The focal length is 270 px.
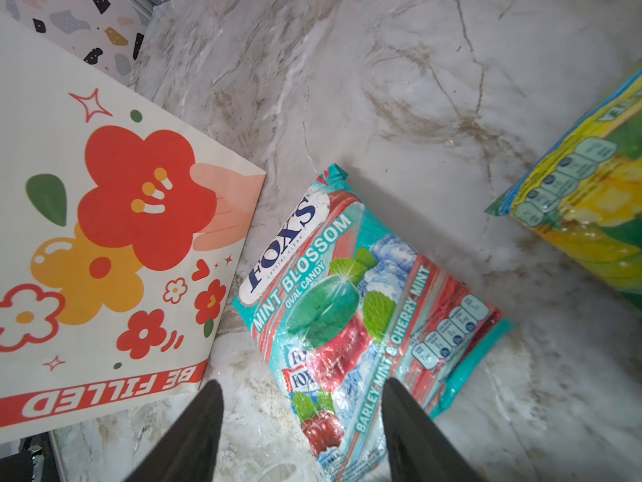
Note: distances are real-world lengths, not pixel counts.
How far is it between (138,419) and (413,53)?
1.409 feet

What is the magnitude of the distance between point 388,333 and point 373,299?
18mm

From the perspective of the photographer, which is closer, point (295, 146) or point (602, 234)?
point (602, 234)

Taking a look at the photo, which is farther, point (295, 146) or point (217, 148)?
point (295, 146)

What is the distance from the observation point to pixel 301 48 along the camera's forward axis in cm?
27.3

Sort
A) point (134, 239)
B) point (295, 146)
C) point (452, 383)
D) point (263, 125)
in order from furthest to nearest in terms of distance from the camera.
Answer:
point (263, 125)
point (295, 146)
point (134, 239)
point (452, 383)

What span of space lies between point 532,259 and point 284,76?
260mm

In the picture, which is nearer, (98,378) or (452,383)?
(452,383)

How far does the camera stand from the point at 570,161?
12.4 centimetres

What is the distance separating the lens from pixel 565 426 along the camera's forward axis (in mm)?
130

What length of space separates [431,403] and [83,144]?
227mm

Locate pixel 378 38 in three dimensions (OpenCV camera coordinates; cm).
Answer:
(4.7, -15.7, 22.7)

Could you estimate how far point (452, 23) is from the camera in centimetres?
19.6

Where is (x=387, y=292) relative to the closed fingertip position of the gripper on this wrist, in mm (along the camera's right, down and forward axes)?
(45, -23, 59)

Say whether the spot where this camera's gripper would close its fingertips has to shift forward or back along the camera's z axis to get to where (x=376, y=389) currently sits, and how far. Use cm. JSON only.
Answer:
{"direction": "forward", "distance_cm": 5.6}

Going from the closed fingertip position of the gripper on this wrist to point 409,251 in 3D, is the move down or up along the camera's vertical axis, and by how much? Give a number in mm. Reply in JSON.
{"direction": "up", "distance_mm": 44}

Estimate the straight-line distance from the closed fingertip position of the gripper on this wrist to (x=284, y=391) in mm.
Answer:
94

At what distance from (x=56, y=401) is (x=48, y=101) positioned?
166mm

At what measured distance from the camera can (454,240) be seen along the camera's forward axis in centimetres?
16.9

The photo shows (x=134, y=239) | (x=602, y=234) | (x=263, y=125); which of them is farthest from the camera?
(x=263, y=125)

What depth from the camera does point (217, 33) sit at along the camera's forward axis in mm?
370

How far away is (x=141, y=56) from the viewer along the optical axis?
0.511m

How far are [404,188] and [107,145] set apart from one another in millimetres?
187

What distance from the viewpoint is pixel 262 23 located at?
1.041ft

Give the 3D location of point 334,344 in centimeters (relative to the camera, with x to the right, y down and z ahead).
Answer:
(0.7, 5.6, 15.7)

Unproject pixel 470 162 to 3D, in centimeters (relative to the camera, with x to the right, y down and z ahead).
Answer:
(9.1, -4.5, 17.2)

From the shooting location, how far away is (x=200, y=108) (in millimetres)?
352
